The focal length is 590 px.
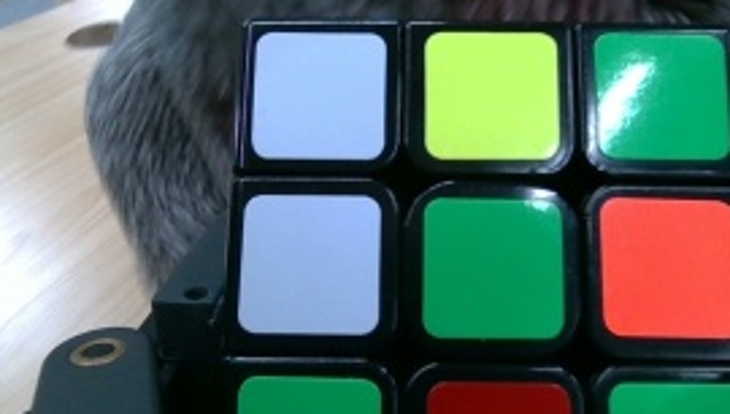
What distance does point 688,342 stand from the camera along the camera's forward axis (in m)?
0.07

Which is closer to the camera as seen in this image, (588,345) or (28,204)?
(588,345)

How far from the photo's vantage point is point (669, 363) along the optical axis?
0.221ft

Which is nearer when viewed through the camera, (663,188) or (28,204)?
(663,188)

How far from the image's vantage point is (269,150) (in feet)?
0.25

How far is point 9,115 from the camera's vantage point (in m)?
0.37

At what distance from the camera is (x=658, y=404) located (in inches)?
2.60

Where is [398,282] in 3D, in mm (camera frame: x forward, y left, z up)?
(72, -4, -9)

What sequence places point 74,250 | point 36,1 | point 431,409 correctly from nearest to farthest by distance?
point 431,409 < point 74,250 < point 36,1

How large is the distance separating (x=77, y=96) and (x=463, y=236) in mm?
376

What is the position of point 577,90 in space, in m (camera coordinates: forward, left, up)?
(0.074, -0.027, 0.015)

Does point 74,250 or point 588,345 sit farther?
point 74,250

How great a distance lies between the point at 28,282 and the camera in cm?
25.3

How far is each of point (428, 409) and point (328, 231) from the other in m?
0.03

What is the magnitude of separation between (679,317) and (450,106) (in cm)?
3.8

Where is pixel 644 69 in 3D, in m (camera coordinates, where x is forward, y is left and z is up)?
(0.073, -0.036, 0.018)

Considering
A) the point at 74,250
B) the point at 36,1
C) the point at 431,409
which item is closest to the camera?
the point at 431,409

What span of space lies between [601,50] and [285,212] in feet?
0.15

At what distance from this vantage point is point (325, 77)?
0.253ft

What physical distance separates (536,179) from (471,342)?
22 mm

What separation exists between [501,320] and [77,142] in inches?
12.92

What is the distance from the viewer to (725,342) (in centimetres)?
6.7

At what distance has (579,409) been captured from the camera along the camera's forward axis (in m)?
0.07
